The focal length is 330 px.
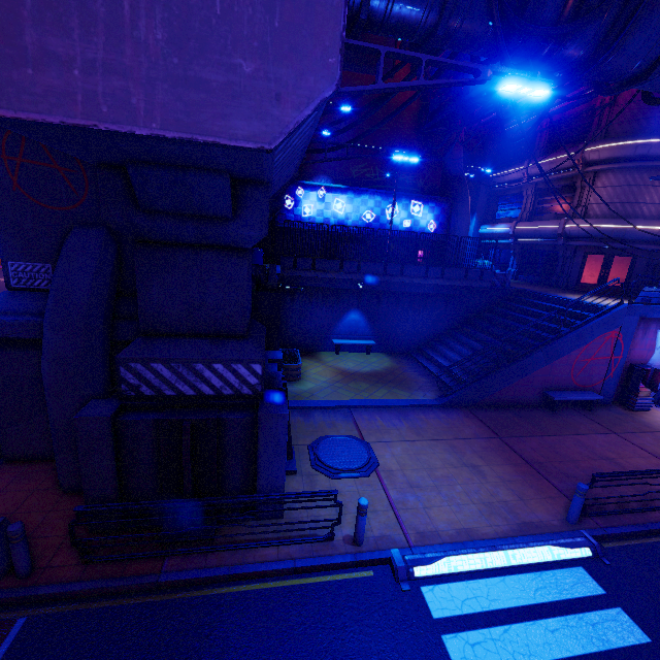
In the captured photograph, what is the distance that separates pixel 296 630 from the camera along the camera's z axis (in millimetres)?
5613

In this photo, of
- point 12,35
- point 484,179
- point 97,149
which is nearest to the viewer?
point 12,35

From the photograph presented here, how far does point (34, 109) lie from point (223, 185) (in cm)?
270

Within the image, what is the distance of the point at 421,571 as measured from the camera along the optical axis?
22.0ft

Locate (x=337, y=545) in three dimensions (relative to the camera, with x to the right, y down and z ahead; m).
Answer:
(0.17, 4.59, 7.05)

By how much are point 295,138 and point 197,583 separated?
25.8 ft

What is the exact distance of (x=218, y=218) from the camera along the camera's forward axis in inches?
247

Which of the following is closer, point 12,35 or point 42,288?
point 12,35

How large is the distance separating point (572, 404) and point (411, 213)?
15.9 m

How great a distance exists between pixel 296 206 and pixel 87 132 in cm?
1993

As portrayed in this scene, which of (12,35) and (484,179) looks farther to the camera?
(484,179)

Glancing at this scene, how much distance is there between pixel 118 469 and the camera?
669 cm

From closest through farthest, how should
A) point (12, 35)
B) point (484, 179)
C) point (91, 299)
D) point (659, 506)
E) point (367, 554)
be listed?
1. point (12, 35)
2. point (367, 554)
3. point (91, 299)
4. point (659, 506)
5. point (484, 179)

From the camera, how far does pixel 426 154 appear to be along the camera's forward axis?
78.6 feet

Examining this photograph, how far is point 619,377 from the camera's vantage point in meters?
14.9

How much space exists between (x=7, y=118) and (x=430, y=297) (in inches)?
724

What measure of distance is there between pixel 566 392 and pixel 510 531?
29.9 ft

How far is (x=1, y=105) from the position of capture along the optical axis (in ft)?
10.5

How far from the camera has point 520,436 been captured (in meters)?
11.9

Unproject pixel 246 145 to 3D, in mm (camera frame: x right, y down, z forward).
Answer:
(-919, -2037, 3652)

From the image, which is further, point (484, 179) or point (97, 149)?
point (484, 179)

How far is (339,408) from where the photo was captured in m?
12.8

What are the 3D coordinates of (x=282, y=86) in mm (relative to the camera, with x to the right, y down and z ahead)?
(-517, -2631, 3561)
